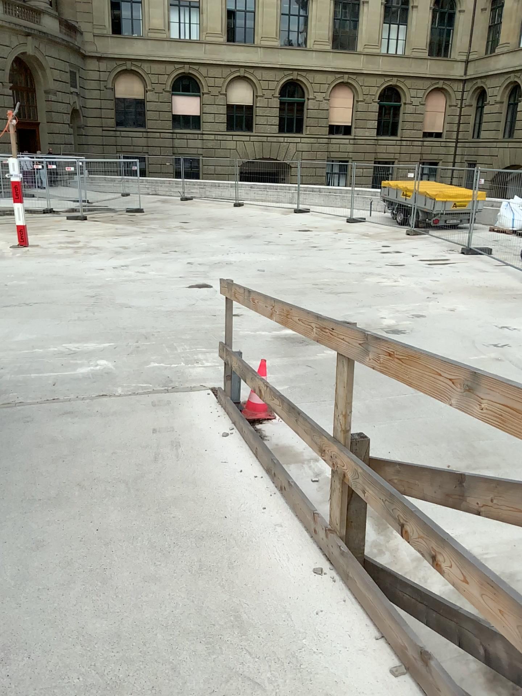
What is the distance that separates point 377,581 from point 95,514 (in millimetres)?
1521

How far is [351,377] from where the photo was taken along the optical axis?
2.33 metres

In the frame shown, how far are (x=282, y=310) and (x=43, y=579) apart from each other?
5.47 ft

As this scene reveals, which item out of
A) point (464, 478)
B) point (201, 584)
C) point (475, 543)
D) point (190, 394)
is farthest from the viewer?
point (190, 394)

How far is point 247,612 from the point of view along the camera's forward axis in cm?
224

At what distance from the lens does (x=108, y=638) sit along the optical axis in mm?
2098

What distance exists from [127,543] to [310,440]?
3.26 ft

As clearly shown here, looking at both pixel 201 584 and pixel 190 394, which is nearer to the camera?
pixel 201 584

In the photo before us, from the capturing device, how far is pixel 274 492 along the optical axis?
324cm

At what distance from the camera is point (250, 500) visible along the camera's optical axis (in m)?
3.16

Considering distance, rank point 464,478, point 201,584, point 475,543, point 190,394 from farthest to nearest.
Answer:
1. point 190,394
2. point 475,543
3. point 201,584
4. point 464,478

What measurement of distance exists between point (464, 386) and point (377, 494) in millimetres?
670

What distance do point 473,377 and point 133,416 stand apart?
3.37 m

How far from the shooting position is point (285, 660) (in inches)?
78.4

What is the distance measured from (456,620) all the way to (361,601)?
1.27 feet

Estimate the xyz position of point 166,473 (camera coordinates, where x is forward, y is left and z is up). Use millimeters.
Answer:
(3496, 581, -767)

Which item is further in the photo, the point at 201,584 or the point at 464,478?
the point at 201,584

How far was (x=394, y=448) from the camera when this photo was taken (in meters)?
4.47

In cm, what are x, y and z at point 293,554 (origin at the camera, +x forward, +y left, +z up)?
(263, -14, -95)

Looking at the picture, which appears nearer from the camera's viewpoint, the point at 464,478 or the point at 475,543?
the point at 464,478

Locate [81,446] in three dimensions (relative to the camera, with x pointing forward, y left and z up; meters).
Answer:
(3.94, 1.23, -0.68)

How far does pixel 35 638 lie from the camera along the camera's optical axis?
6.91 feet

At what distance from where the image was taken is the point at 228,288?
3.99 m
